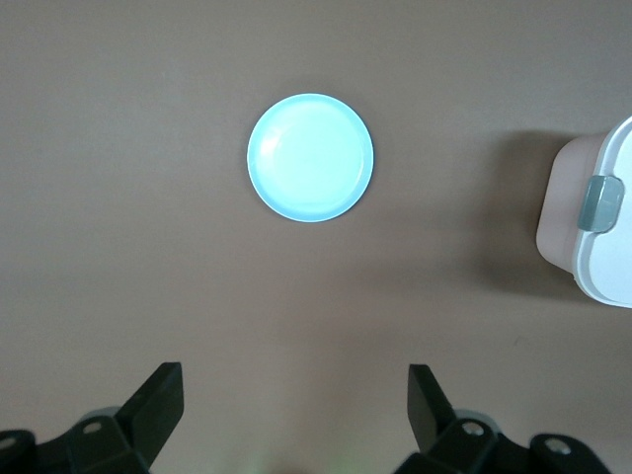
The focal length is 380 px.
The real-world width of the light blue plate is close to 19 centimetres.
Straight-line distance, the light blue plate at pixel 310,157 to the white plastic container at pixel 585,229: 37 centimetres.
